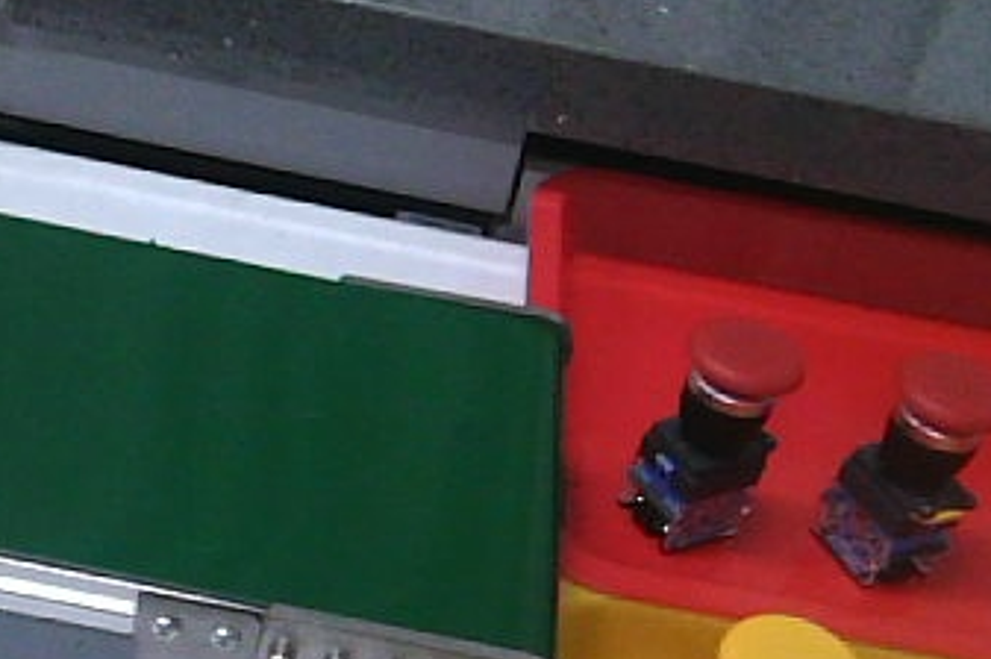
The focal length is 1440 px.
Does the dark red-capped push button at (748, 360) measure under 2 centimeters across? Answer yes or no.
no
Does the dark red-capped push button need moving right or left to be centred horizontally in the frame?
left
